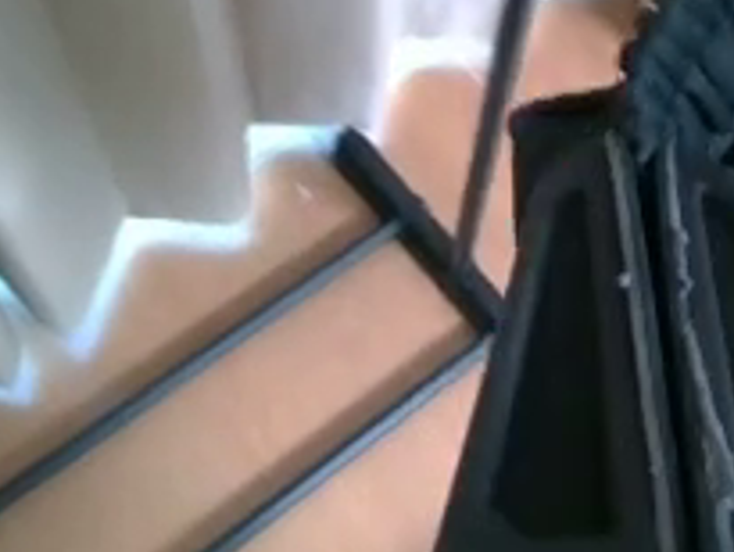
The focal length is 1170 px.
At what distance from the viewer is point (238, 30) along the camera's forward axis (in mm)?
1147

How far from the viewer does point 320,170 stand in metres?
1.32

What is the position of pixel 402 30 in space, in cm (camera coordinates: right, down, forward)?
(4.5, -27.9, 133.2)

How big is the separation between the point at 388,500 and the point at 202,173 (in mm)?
370

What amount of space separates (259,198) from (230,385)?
0.21 m

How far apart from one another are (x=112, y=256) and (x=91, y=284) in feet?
0.17

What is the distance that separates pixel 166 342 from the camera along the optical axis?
124.0 cm

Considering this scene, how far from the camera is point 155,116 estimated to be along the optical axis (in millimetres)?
1088

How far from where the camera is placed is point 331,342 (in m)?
1.24

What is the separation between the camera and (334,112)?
1.28 meters

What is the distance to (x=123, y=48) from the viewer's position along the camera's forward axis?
99.6cm

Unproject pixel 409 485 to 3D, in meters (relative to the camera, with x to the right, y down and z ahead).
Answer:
(0.047, 0.208, 1.178)

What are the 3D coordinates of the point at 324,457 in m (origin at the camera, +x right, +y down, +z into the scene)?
(-0.037, 0.179, 1.191)

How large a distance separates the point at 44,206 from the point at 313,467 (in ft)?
1.17

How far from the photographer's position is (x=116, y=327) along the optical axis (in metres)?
1.25

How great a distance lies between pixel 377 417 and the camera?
1.20m

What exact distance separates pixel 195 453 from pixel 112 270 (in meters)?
0.22
